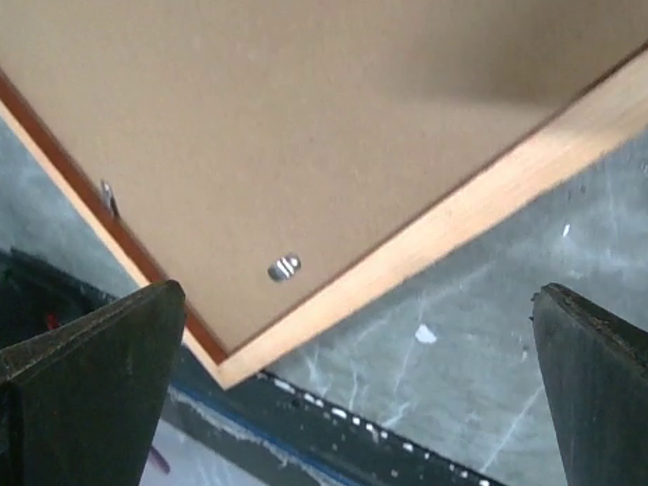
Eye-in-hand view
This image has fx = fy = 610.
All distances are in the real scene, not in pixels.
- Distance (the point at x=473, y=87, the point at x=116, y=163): 0.210 m.
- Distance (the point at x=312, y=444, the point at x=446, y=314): 0.167 m.
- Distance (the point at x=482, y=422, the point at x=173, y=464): 0.380 m.
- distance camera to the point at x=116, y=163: 0.317 m.
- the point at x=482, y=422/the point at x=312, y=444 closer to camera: The point at x=482, y=422.
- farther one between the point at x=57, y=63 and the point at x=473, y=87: The point at x=57, y=63.
